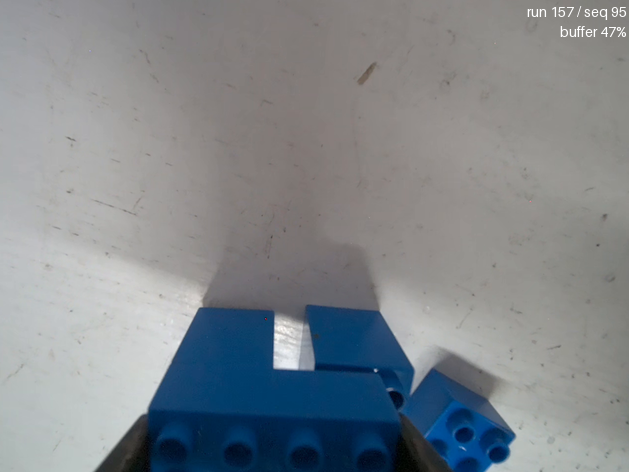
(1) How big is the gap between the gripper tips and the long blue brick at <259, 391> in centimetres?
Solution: 1.6 centimetres.
